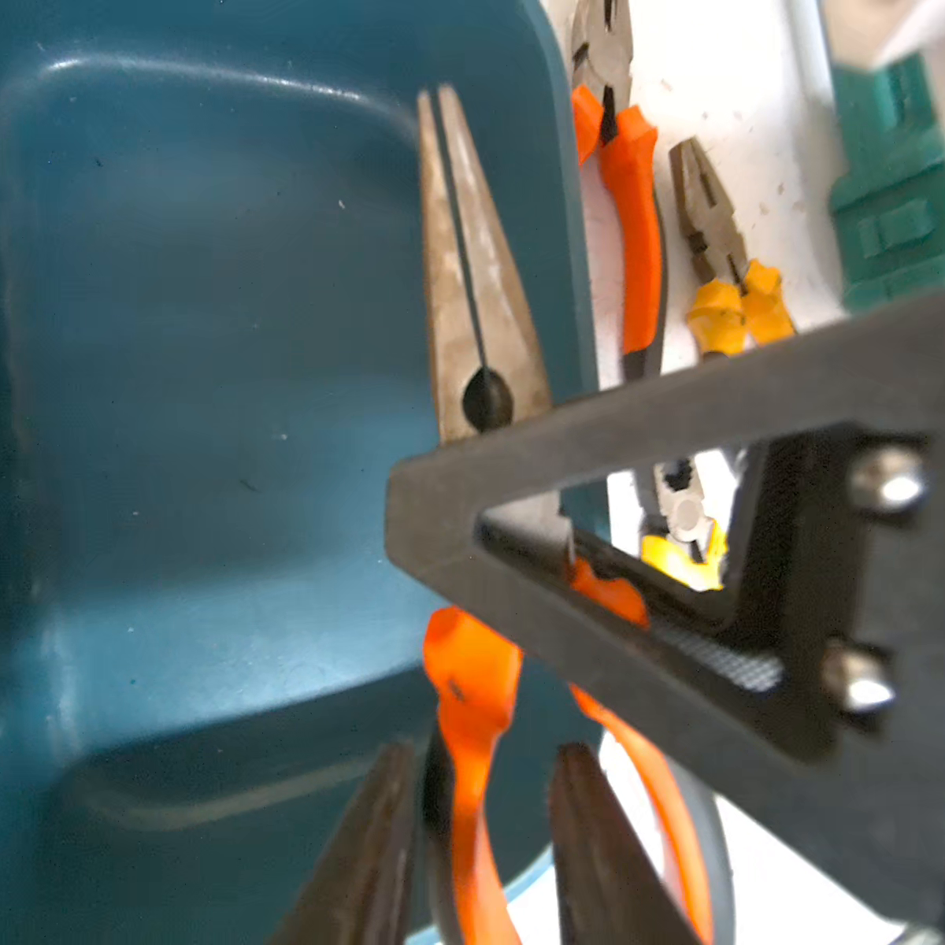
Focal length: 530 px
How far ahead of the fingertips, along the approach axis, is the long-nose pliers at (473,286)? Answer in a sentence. Only counting the approach direction, the long-nose pliers at (473,286) are forward of the fingertip plane by 2.6 centimetres.
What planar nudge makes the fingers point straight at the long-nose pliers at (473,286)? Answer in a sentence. Lining the jaws up with the long-nose pliers at (473,286) requires a translation of 0.2 centimetres left and 7.4 centimetres up.
